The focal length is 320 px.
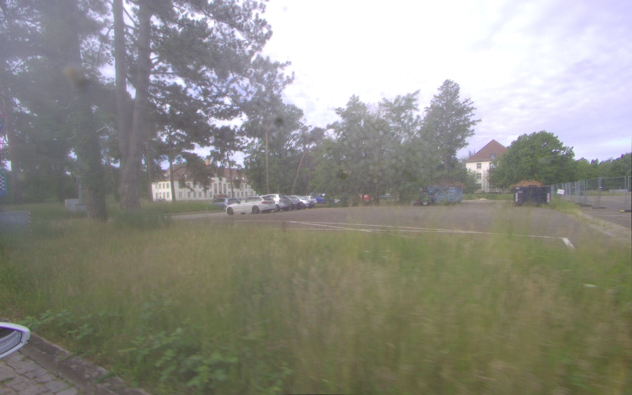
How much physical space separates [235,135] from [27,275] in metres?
13.9

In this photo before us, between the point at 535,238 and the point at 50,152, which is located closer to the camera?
the point at 535,238

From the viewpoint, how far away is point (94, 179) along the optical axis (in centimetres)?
1356

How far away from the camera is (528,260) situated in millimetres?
3865

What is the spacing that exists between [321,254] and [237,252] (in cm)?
161

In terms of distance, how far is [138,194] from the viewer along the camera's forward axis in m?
14.0

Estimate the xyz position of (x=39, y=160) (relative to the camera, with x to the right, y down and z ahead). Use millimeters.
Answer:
(-23258, -3473, 27105)

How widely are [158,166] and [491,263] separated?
3305 inches

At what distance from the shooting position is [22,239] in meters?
8.18

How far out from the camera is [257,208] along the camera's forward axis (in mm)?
26305

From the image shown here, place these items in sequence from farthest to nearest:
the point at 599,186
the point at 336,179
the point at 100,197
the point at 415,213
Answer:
1. the point at 336,179
2. the point at 599,186
3. the point at 415,213
4. the point at 100,197

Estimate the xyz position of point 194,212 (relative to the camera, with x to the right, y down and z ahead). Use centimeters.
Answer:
(-1289, 89, 3425)

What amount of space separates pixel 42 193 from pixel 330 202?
33505 millimetres

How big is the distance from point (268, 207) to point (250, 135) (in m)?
8.16

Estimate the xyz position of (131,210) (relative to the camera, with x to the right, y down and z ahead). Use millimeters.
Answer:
(-6578, 249, 11513)

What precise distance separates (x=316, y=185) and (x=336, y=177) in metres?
2.55

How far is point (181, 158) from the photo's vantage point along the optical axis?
40640mm

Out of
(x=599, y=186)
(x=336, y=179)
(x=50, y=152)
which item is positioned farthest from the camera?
(x=50, y=152)

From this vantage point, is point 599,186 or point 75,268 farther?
point 599,186

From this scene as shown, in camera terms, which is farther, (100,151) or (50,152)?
(50,152)

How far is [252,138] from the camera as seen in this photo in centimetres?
1936

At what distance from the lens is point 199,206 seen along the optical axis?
118 ft

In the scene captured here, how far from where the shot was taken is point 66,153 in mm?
37560
